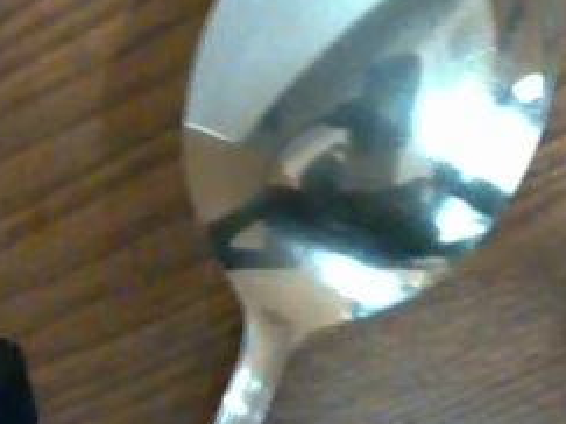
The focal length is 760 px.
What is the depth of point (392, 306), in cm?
10.7
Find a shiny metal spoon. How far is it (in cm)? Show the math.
Position in the image: (371, 89)
Edges: (184, 151), (510, 191)
Apparent size = sqrt((510 - 184)**2 + (191 - 151)**2) = 328 px
True size ~ 4.2 cm
Depth = focal length * true size / apparent size = 760 * 4.2 / 328 = 9.7 cm
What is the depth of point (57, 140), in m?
0.11
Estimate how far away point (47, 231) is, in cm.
10.9
